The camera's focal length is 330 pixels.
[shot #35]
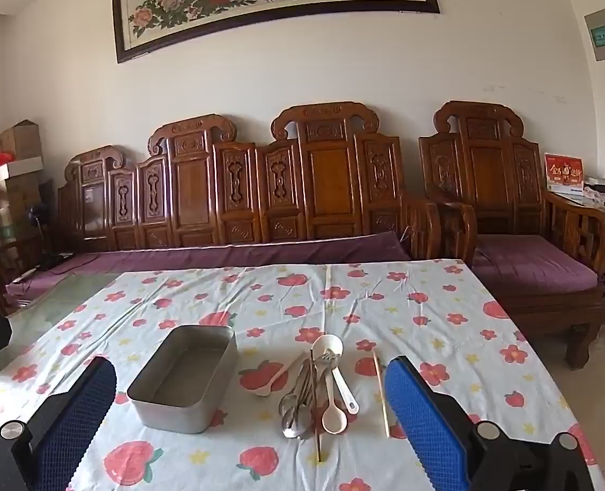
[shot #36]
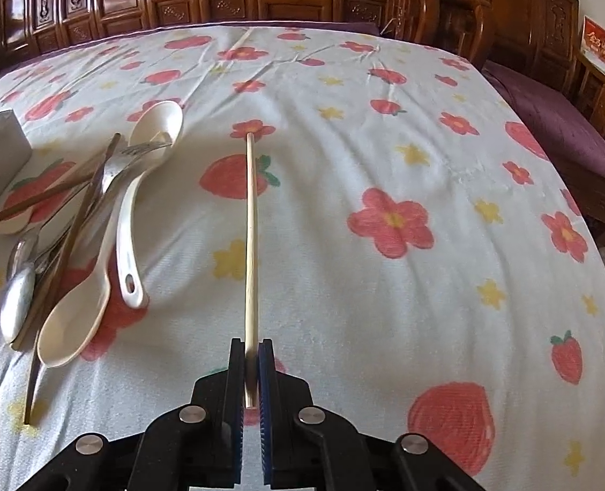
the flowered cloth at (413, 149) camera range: 0.26 metres.
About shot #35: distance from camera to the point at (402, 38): 1.38 metres.
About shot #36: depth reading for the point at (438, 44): 0.57 metres.
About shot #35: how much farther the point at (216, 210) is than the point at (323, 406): 1.20 metres.
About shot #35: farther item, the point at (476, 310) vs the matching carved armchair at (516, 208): The matching carved armchair at (516, 208).
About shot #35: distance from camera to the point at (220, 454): 0.35 metres.
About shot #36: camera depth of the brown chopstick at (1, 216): 0.18 metres.
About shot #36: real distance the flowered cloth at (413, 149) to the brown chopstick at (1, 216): 0.35 metres.
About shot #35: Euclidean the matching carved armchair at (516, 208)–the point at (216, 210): 1.54 metres.
